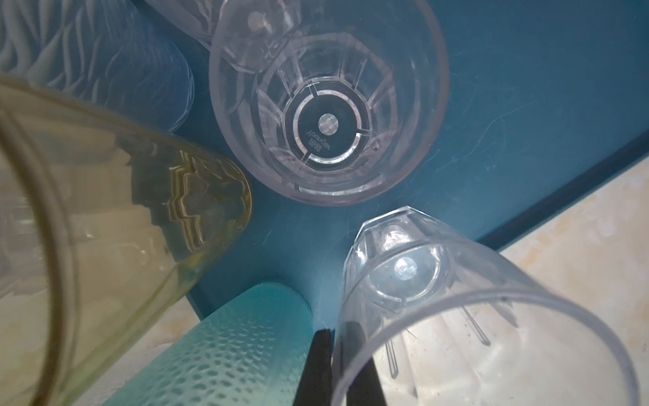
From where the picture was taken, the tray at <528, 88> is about 7.2 inches away.
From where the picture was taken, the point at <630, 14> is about 7.1 inches away.
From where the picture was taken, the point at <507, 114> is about 7.2 inches away.
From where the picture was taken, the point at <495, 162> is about 7.4 inches away.
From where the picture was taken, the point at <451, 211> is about 7.5 inches away.
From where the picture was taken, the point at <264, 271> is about 7.5 inches away.
